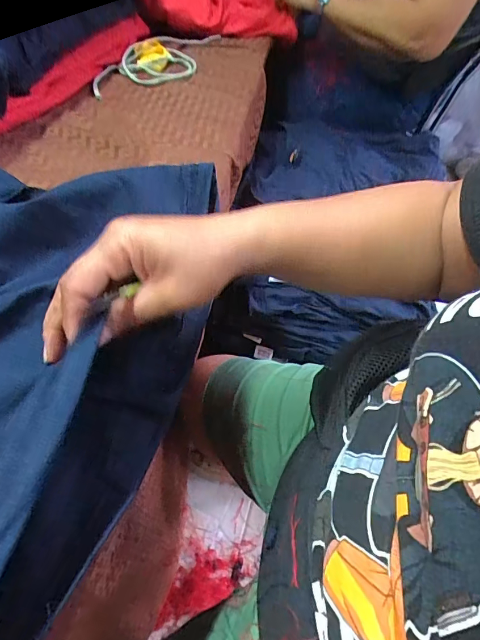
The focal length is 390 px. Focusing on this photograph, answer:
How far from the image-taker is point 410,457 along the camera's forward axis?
20.2cm

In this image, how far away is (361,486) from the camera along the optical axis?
0.230m

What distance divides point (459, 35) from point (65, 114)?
28.60 inches

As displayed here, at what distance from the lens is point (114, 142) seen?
48.6 centimetres

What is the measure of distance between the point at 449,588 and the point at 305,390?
1.050ft

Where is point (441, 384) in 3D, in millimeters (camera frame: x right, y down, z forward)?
(95, 30, 186)

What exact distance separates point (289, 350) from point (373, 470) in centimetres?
45.4

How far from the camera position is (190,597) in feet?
2.518

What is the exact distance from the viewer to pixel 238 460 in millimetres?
484

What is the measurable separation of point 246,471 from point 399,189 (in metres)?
0.345

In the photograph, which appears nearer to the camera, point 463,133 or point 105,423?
point 105,423

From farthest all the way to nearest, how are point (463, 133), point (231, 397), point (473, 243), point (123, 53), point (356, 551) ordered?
point (463, 133) > point (123, 53) > point (231, 397) > point (473, 243) > point (356, 551)

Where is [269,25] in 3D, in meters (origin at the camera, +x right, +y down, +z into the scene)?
(0.059, -0.582, 0.779)

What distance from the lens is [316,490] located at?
28.5cm

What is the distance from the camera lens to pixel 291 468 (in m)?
0.344

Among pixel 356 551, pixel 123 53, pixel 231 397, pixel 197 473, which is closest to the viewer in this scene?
pixel 356 551

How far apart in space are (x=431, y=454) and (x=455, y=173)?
1910 millimetres

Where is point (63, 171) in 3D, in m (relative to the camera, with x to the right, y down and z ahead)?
(-0.208, -0.175, 0.465)

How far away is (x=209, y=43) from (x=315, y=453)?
2.363 ft

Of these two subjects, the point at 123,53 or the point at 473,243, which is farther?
the point at 123,53

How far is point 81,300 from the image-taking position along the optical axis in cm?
22.2

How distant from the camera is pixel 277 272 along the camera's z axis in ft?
0.921

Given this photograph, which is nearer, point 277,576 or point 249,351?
point 277,576
